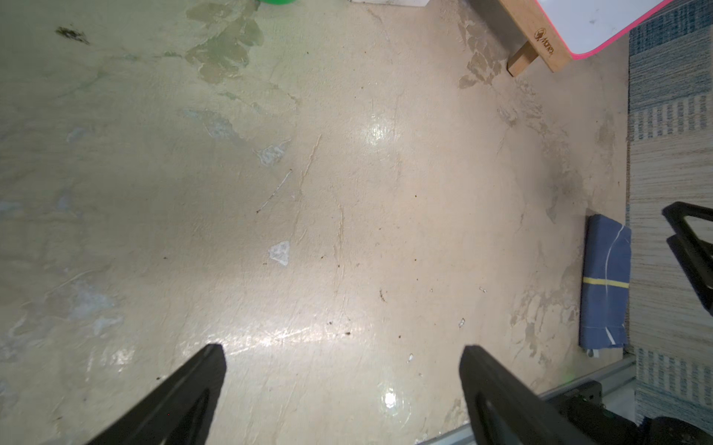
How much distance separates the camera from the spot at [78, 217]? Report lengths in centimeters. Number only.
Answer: 13.8
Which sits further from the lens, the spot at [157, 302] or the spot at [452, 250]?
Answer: spot at [452, 250]
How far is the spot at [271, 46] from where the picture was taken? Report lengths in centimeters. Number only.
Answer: 18.7
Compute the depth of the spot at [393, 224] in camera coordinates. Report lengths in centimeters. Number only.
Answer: 23.8
